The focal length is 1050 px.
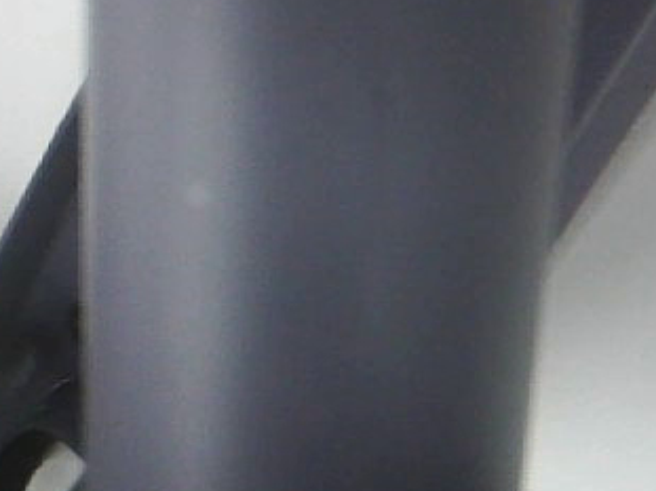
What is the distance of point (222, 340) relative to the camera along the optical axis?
67 millimetres

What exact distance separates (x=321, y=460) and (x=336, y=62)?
0.025 m

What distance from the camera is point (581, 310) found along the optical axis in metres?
0.215

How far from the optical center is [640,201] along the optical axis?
0.204 metres

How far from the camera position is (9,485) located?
241 millimetres

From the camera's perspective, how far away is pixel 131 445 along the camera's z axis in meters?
0.072

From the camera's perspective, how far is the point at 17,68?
0.261 metres

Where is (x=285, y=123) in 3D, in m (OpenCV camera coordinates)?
(-0.003, -0.007, 0.063)

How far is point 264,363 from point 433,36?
0.023 m

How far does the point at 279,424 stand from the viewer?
67 millimetres

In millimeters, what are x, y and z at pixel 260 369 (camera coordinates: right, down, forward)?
(-4, 8, 67)

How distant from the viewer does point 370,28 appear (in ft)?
0.201

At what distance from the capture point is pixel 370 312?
0.066 metres

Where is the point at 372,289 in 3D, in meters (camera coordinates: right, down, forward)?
(0.003, 0.003, 0.066)

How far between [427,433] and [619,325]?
151 millimetres
